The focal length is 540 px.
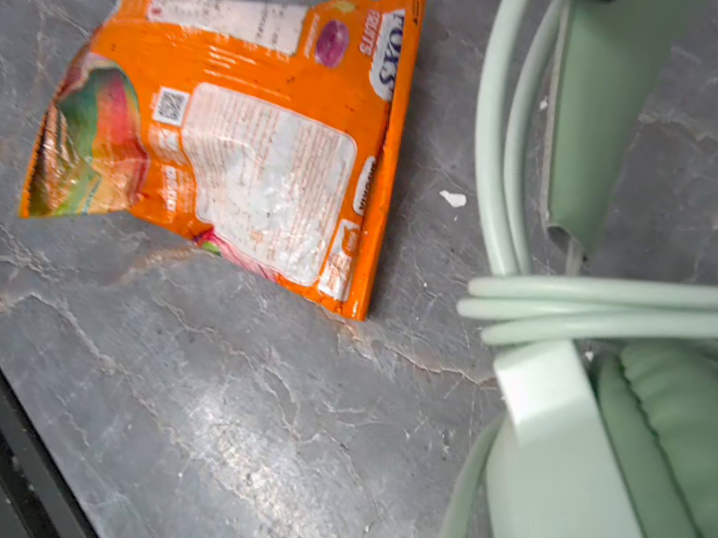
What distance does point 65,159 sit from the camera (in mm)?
231

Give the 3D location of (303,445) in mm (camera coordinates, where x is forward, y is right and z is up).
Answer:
(212, -20, -63)

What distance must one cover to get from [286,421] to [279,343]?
2.9 centimetres

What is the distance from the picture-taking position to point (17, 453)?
24.6cm

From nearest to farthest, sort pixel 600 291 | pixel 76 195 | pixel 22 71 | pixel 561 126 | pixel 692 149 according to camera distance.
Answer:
1. pixel 600 291
2. pixel 561 126
3. pixel 692 149
4. pixel 76 195
5. pixel 22 71

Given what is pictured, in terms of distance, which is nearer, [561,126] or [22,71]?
[561,126]

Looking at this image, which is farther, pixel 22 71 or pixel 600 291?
pixel 22 71

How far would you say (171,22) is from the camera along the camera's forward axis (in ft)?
0.70

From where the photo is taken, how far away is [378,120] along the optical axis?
215mm

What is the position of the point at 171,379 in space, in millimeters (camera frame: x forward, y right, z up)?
(235, -75, -43)

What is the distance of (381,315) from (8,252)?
0.18m

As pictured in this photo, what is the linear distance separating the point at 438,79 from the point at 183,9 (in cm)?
10.3

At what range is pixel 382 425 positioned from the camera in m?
0.20

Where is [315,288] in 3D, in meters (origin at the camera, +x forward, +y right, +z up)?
(0.216, -0.016, -0.007)

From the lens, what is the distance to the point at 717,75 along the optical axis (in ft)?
0.67

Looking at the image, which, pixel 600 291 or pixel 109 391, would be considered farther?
pixel 109 391

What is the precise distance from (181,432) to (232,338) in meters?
0.04

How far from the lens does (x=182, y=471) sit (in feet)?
0.73

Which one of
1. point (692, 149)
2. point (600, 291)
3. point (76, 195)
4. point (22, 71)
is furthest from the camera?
point (22, 71)

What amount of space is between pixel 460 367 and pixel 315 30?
13.1 cm

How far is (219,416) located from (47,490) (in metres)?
0.08

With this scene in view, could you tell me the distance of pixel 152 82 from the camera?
21.2cm

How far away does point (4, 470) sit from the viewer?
0.814 feet
